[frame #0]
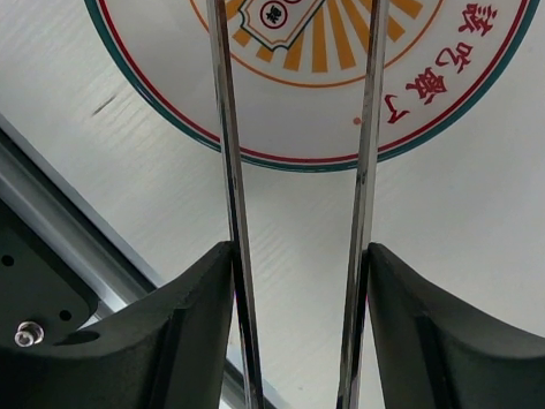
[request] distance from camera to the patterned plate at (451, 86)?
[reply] 7.8 inches.
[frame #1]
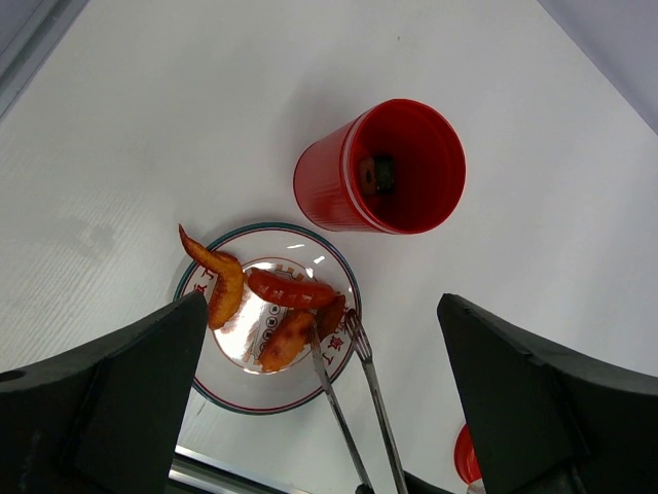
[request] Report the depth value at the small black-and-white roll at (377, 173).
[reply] 16.5 inches.
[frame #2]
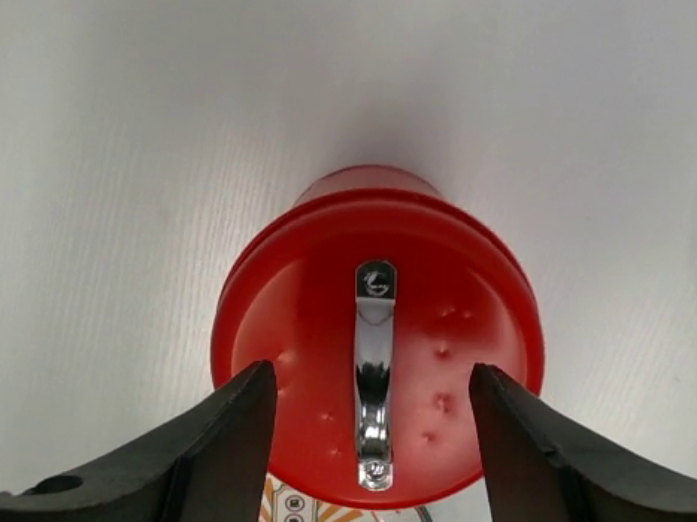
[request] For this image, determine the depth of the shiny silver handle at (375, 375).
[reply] 6.6 inches.
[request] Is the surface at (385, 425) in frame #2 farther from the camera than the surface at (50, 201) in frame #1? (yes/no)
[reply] No.
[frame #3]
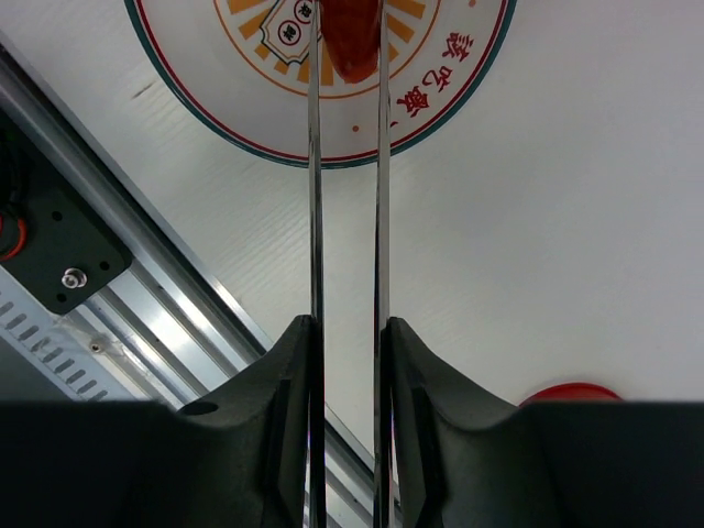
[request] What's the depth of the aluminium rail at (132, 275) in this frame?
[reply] 11.3 inches.
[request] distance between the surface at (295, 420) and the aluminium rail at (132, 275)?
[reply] 9.6 inches.
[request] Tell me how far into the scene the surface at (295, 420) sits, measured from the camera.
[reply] 3.4 inches.
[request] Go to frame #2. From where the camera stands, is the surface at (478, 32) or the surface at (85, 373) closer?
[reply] The surface at (478, 32).
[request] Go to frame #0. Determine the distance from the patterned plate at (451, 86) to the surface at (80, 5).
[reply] 6.9 inches.
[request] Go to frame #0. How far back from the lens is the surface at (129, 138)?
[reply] 9.0 inches.
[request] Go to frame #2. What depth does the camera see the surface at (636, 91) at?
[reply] 12.1 inches.
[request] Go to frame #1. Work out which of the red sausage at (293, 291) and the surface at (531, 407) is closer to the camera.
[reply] The surface at (531, 407).
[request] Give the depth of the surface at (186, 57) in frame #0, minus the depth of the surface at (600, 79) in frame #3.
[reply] -1.7 inches.
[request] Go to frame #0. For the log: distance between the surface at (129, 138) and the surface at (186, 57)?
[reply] 2.0 inches.
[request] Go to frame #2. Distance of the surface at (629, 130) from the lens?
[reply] 12.3 inches.
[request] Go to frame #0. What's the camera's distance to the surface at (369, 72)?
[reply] 8.2 inches.
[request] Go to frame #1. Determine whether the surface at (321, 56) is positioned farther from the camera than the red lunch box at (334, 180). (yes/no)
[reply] Yes.
